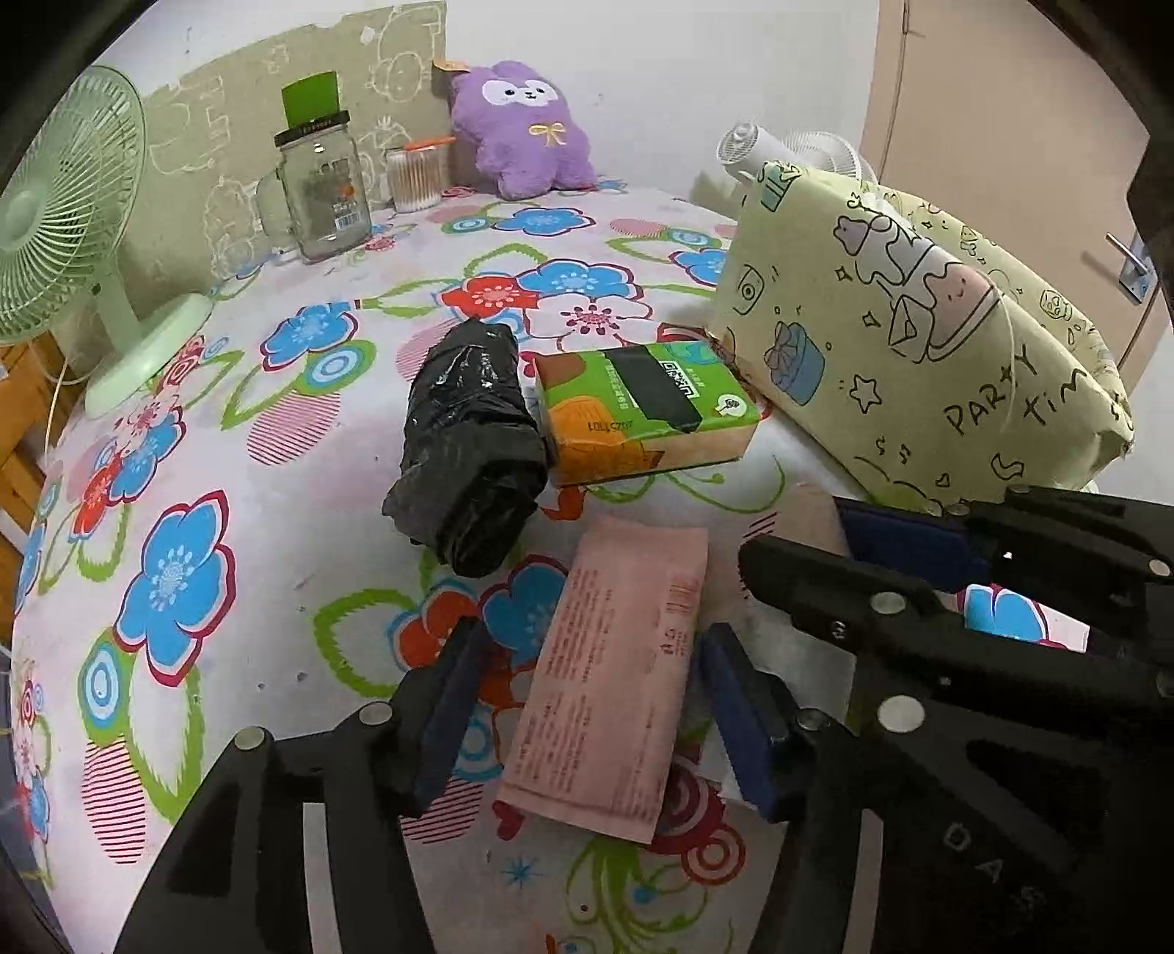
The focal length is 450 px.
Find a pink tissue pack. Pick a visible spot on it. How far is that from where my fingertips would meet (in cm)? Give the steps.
Where the fingertips would meet: at (590, 630), depth: about 13.1 cm
Pink tissue pack: at (588, 759), depth: about 9.8 cm
Ahead = object depth - fingertip depth = 9.8 - 13.1 = -3.3 cm
Right of the fingertips: about 0.0 cm
Down from the fingertips: about 2.5 cm
Straight-line distance = sqrt(ahead^2 + right^2 + down^2) = sqrt((-3.3)^2 + 0.0^2 + 2.5^2) = 4.1 cm
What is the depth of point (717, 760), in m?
0.10
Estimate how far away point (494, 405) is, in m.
0.13
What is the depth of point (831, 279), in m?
0.12
